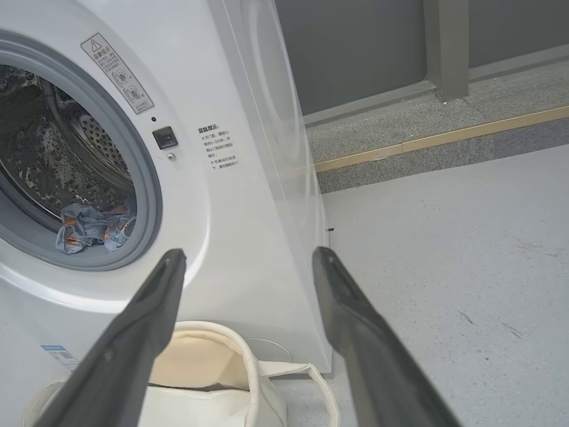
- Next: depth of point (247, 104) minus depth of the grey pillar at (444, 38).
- Looks like -742 millimetres.
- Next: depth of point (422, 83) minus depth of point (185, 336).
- Looks like 727 millimetres.
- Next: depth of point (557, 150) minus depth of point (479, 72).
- Looks like -184 millimetres.
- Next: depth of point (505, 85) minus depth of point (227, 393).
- Looks like 600 millimetres.
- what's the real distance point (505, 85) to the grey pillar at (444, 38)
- Close to 270 millimetres.
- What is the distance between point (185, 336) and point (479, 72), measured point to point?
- That's roughly 1260 millimetres.
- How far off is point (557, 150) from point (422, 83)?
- That's roughly 477 millimetres.
